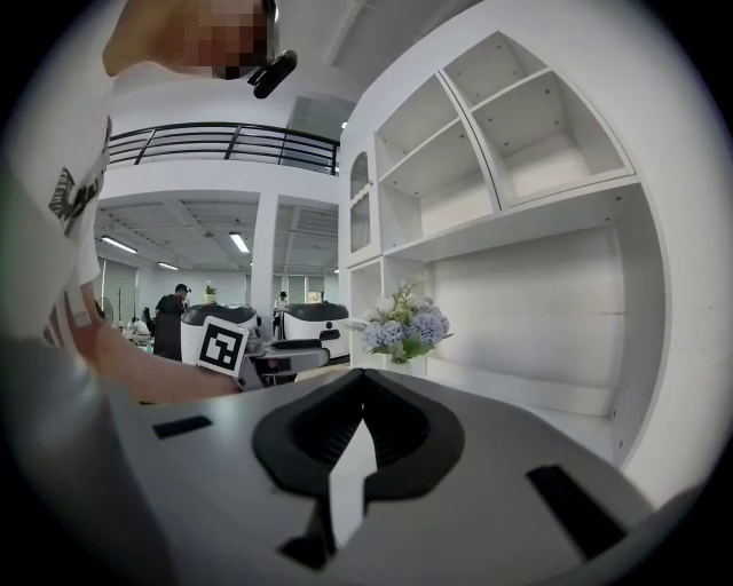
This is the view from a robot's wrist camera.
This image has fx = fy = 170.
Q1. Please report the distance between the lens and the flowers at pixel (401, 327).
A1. The camera is 28.9 centimetres from the flowers at pixel (401, 327).

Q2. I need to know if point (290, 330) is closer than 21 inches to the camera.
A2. No

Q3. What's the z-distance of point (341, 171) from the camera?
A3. 196.6 centimetres from the camera.

